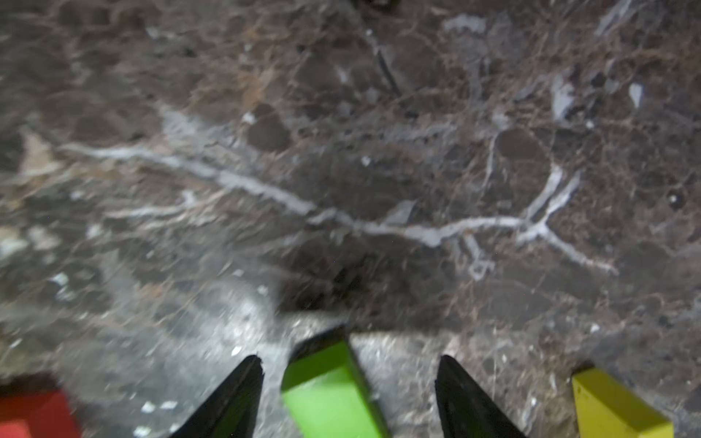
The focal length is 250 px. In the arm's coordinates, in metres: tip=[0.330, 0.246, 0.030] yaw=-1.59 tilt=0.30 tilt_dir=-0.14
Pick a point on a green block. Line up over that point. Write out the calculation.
Green block: at (332, 408)
Going straight down, the gripper lands at: (348, 351)
Error right in the picture ≈ -0.007 m
Error up in the picture ≈ -0.020 m
Picture right, in the arm's axes = (cos(yaw), sin(yaw)) = (cos(-1.59), sin(-1.59)) = (-0.019, -1.000)
Picture up, in the arm's axes = (-sin(yaw), cos(yaw)) = (1.000, -0.019)
Move = error right · picture right + error up · picture up = -0.007 · (-0.019, -1.000) + (-0.020) · (1.000, -0.019) = (-0.020, 0.007) m
New position = tip + move = (0.330, 0.246) + (-0.020, 0.007) = (0.310, 0.253) m
Length of the move = √((-0.020)² + 0.007²) = 0.021 m
Lined up before moving (within 0.02 m)? 0.021 ≥ 0.02, so no
